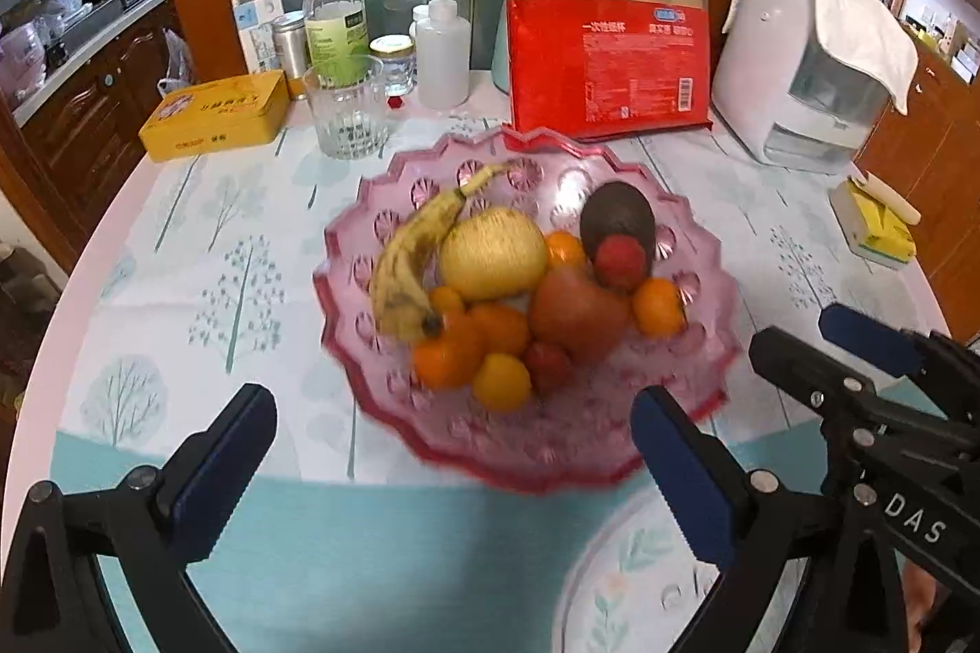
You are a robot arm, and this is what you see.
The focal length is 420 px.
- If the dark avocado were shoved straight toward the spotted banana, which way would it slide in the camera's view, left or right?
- left
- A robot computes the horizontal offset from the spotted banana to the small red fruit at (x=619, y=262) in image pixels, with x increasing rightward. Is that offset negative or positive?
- positive
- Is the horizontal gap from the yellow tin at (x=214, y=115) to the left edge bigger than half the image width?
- no
